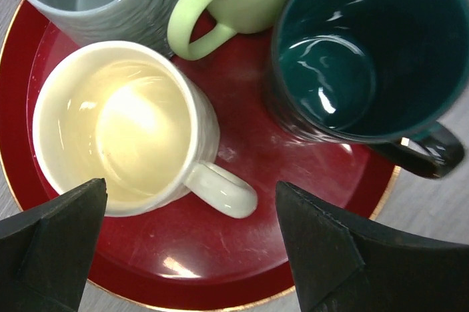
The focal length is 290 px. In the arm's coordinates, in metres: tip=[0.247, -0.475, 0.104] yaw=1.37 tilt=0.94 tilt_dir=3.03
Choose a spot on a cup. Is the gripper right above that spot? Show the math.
Cup: at (374, 49)
Going straight down, the gripper lands at: (189, 188)
Gap right in the picture ~ 0.116 m
Gap up in the picture ~ 0.088 m
Picture right, in the arm's axes = (cos(yaw), sin(yaw)) = (cos(1.37), sin(1.37)) = (0.199, 0.980)
Picture up, in the arm's axes = (-sin(yaw), cos(yaw)) = (-0.980, 0.199)
Move = gap right * picture right + gap up * picture up = 0.116 * (0.199, 0.980) + 0.088 * (-0.980, 0.199) = (-0.063, 0.131) m
Target = tip + move = (0.247, -0.475) + (-0.063, 0.131) = (0.184, -0.344) m
Distance to move = sqrt((-0.063)**2 + 0.131**2) = 0.145 m
Lined up (within 0.02 m)? 0.145 >= 0.02, so no
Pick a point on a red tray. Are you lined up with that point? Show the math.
Red tray: at (185, 259)
Going straight down, the gripper lands at: (189, 188)
Gap right in the picture ~ -0.015 m
Gap up in the picture ~ -0.062 m
Picture right, in the arm's axes = (cos(yaw), sin(yaw)) = (cos(1.37), sin(1.37)) = (0.199, 0.980)
Picture up, in the arm's axes = (-sin(yaw), cos(yaw)) = (-0.980, 0.199)
Move = gap right * picture right + gap up * picture up = -0.015 * (0.199, 0.980) + (-0.062) * (-0.980, 0.199) = (0.058, -0.027) m
Target = tip + move = (0.247, -0.475) + (0.058, -0.027) = (0.305, -0.502) m
Distance to move = sqrt(0.058**2 + (-0.027)**2) = 0.064 m
Lined up (within 0.02 m)? 0.064 >= 0.02, so no
